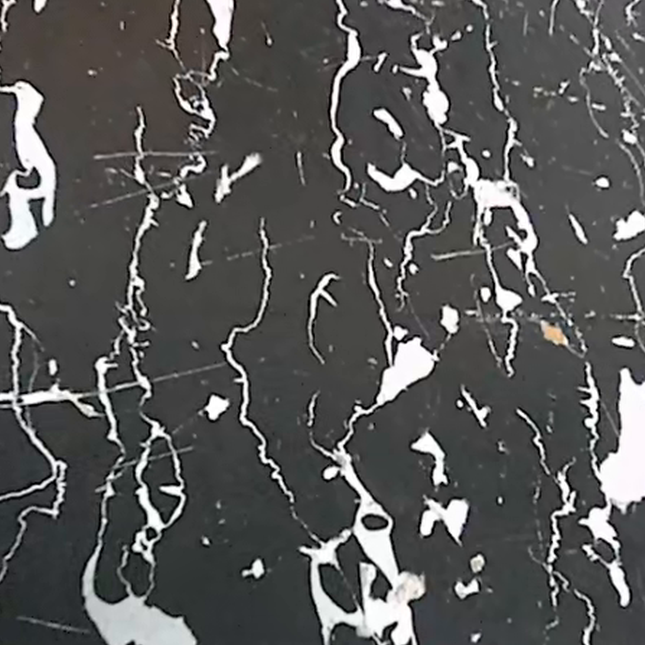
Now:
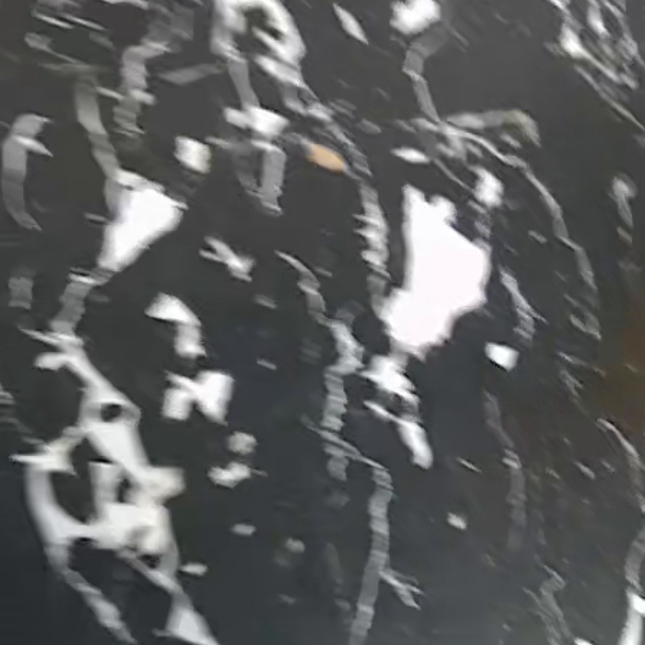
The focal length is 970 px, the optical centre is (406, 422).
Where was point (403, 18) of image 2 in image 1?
[621, 229]
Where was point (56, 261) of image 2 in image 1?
[340, 392]
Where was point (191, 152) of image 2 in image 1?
[448, 317]
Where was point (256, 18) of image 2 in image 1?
[504, 216]
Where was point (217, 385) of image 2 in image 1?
[459, 512]
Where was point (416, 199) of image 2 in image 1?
[627, 379]
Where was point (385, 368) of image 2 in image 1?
[597, 517]
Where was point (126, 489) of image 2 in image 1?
[382, 588]
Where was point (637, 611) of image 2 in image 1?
out of view
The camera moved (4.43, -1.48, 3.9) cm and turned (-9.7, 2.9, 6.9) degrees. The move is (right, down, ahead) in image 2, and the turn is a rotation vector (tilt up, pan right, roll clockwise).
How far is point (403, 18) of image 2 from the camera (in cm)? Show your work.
Same point in image 1: (621, 229)
Lens distortion: small, but non-square pixels can throw off triangulation
Depth by eye ≈ 26.6 cm
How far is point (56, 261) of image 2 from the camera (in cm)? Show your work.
Same point in image 1: (340, 392)
Lens distortion: small, but non-square pixels can throw off triangulation
Depth by eye ≈ 22.0 cm
